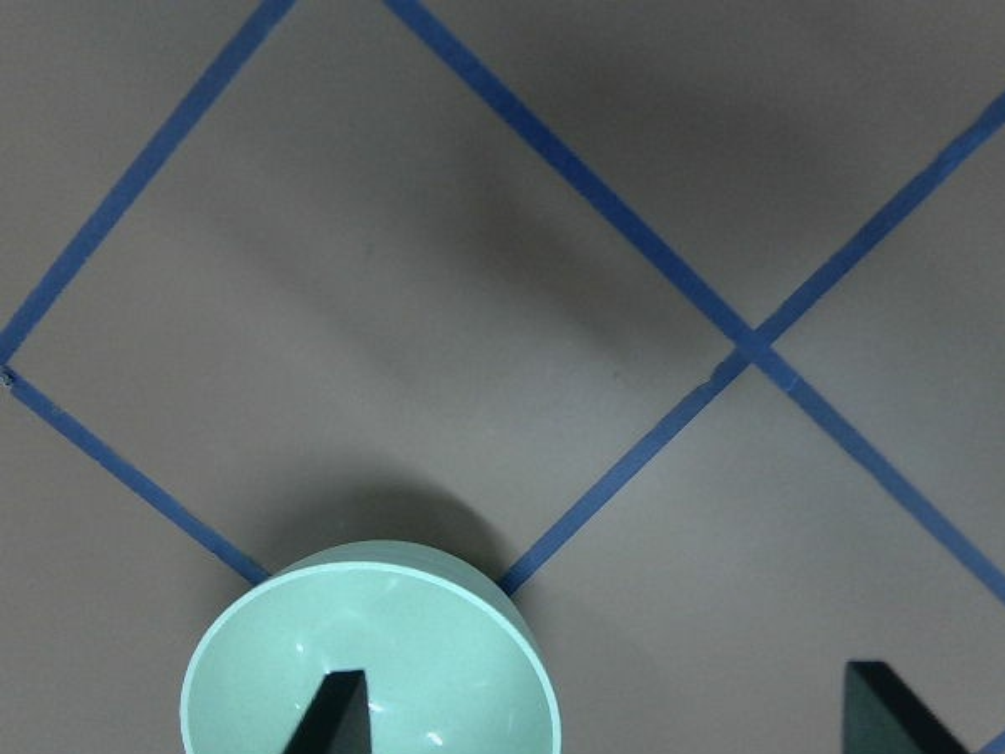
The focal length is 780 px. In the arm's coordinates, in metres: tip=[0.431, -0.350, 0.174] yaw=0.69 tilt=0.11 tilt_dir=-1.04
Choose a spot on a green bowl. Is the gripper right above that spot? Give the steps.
Green bowl: pixel (463, 707)
Where the gripper would land: (578, 446)
Gap right in the image ≈ -0.054 m
Gap up in the image ≈ -0.116 m
Image right, in the arm's axes = (cos(yaw), sin(yaw)) = (cos(0.69), sin(0.69)) = (0.771, 0.637)
Image up, in the arm's axes = (-sin(yaw), cos(yaw)) = (-0.637, 0.771)
Move = gap right × image right + gap up × image up = -0.054 × (0.771, 0.637) + (-0.116) × (-0.637, 0.771) = (0.032, -0.124) m
Goal = tip + move = (0.431, -0.350) + (0.032, -0.124) = (0.463, -0.474) m
Distance to move = √(0.032² + (-0.124)²) = 0.128 m
Lined up (within 0.02 m)? 0.128 ≥ 0.02, so no
